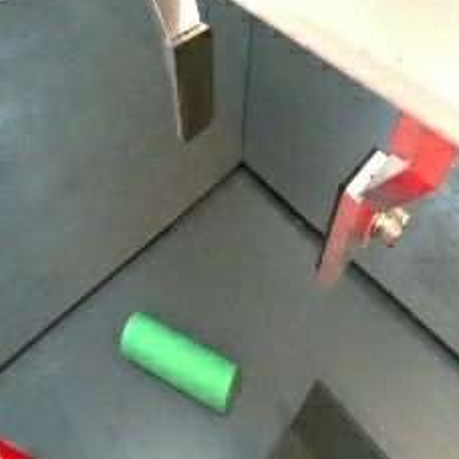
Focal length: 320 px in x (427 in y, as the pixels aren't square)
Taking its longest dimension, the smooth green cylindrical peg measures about 4.0 inches.
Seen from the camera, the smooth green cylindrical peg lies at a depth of 10.1 inches.
